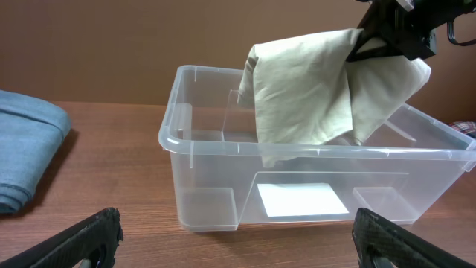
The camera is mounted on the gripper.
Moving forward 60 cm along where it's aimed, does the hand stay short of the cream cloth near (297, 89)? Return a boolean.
false
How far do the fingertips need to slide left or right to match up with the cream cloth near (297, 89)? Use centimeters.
8.3 cm to the right
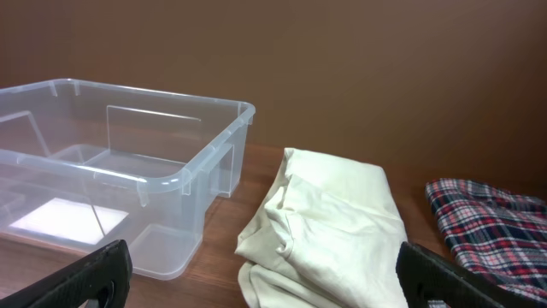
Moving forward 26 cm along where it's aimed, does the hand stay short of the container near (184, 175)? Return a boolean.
false
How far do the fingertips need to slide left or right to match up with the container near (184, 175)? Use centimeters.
7.9 cm to the left
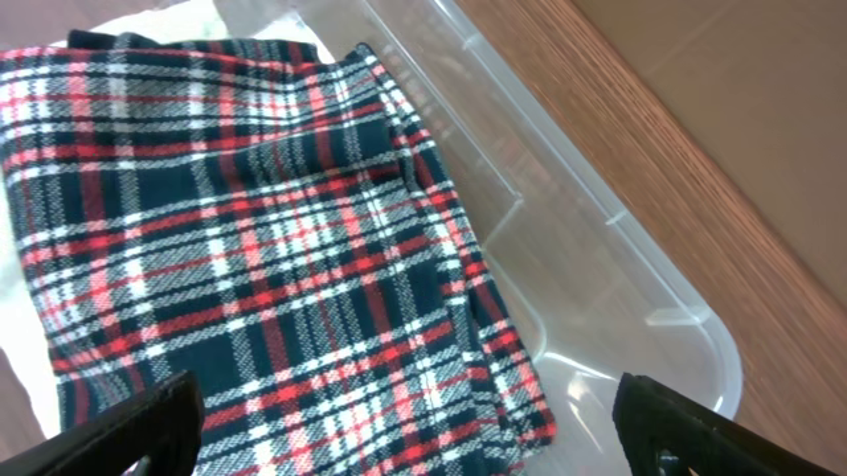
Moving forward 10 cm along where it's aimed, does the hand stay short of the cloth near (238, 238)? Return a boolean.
false
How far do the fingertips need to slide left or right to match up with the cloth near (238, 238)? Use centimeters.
7.0 cm to the left
